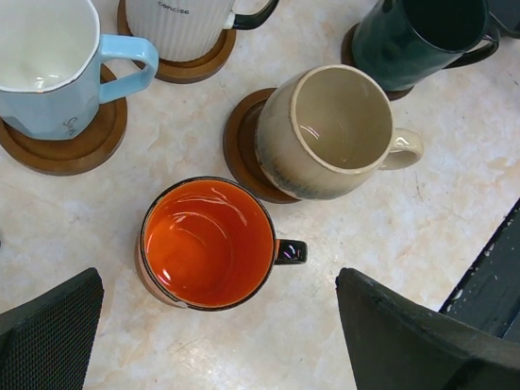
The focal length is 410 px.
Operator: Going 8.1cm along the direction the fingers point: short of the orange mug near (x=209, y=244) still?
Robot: Yes.
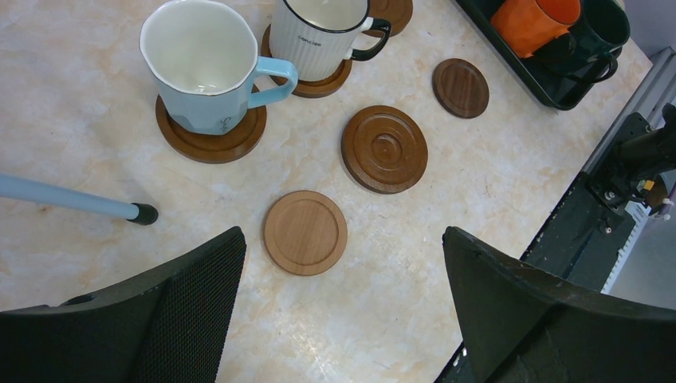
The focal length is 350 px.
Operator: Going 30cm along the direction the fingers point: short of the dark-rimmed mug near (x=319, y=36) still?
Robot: No.
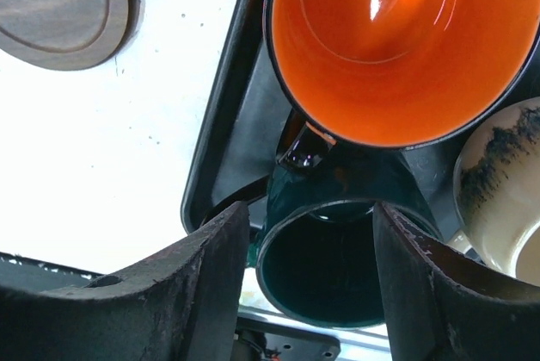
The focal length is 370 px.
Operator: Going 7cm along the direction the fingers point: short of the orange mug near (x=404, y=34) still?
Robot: Yes.
